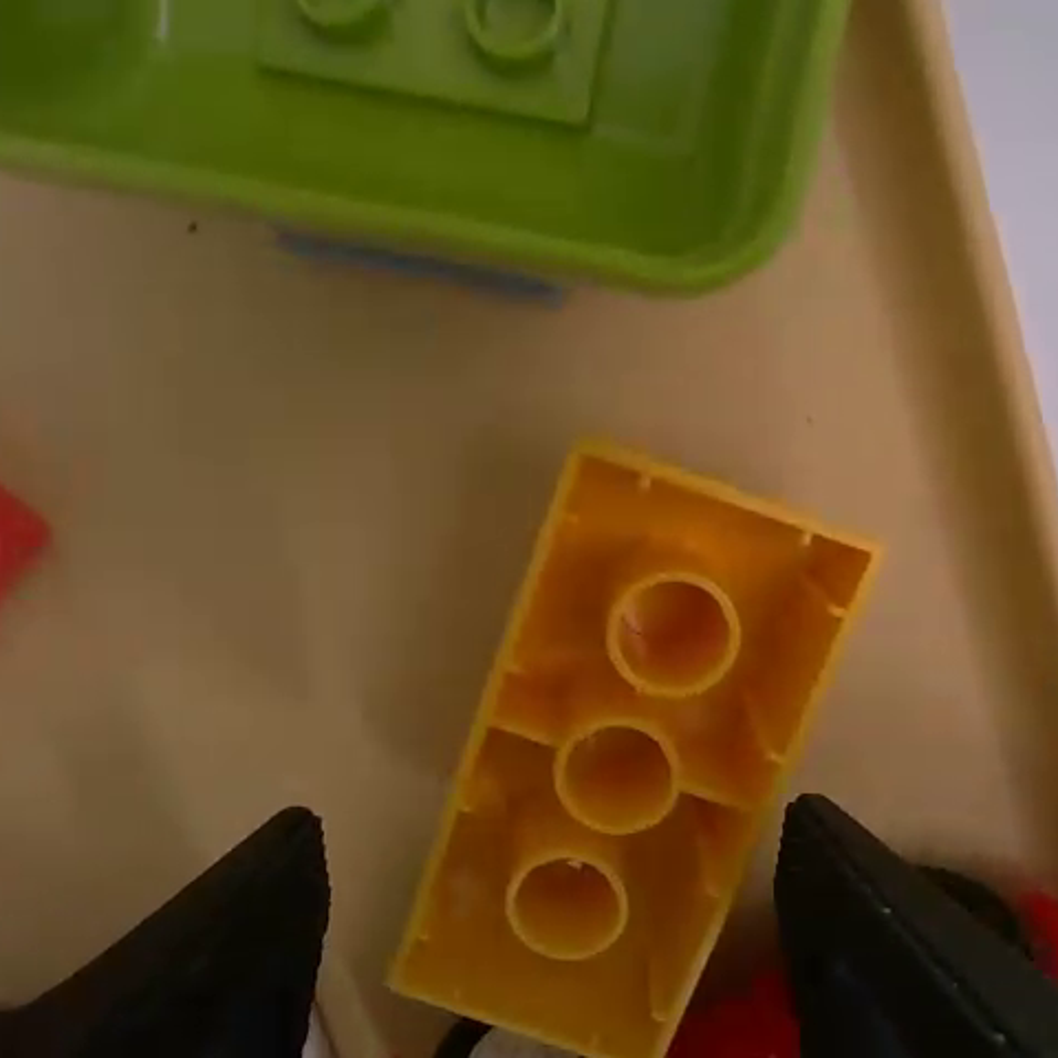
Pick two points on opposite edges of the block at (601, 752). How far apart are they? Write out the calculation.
Real span ~ 3.2 cm
Edge pixels: (479, 708), (763, 811)
Apparent span = sqrt((763 - 479)**2 + (811 - 708)**2) = 302 px
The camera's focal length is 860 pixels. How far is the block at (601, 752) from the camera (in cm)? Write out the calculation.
Distance = focal length * real span / apparent span = 860 * 3.2 / 302 = 9.1 cm
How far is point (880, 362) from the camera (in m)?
0.102
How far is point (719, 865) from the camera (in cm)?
9.3
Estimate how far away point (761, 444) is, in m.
0.104
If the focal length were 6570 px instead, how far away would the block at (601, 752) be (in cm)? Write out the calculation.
Distance = focal length * real span / apparent span = 6570 * 3.2 / 302 = 69.6 cm
